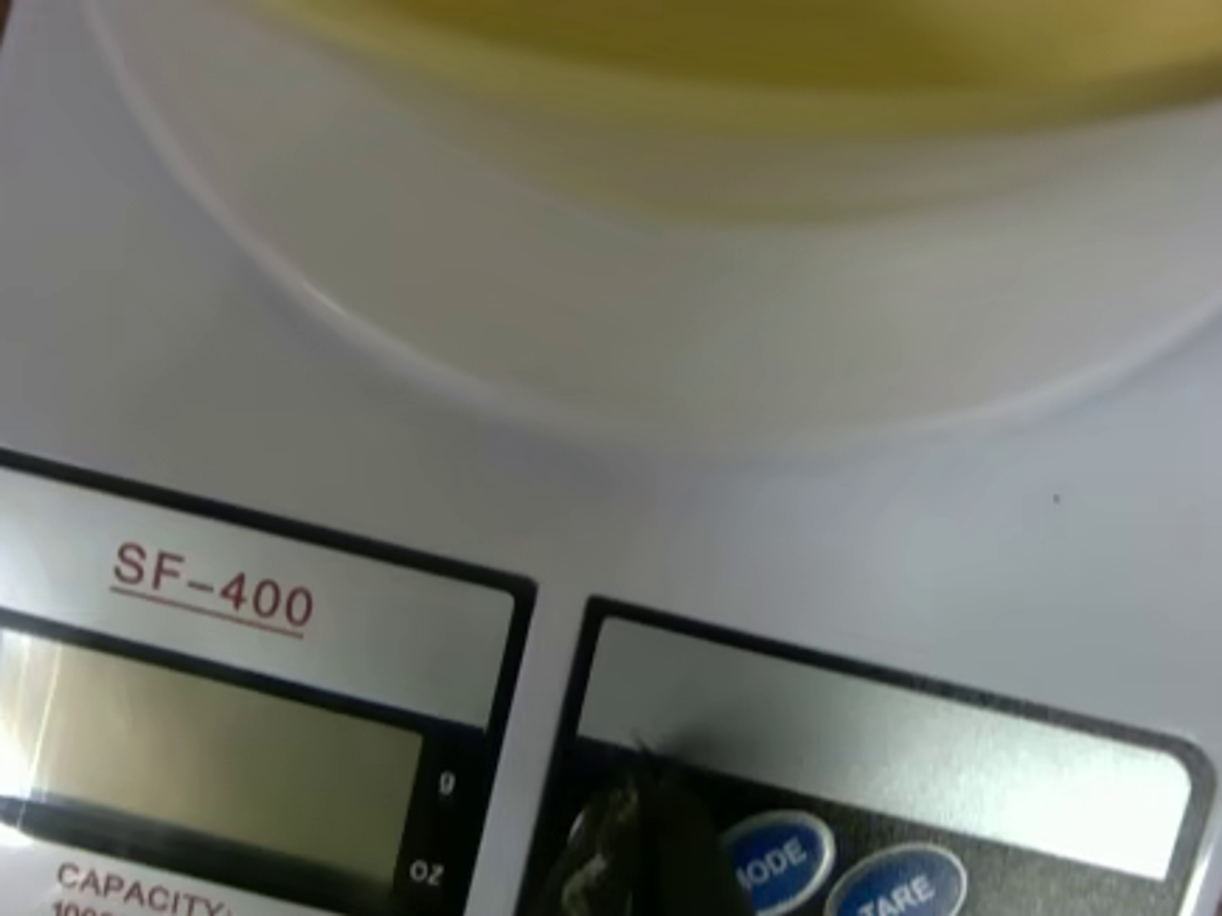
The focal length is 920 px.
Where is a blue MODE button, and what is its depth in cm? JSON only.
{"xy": [768, 861], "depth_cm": 9.8}
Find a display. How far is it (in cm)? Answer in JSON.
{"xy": [186, 757], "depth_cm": 10.0}
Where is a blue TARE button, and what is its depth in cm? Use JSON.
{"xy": [894, 906], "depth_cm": 9.8}
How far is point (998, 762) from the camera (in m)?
0.096
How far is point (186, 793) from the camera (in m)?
0.101
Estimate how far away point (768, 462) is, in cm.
9.5
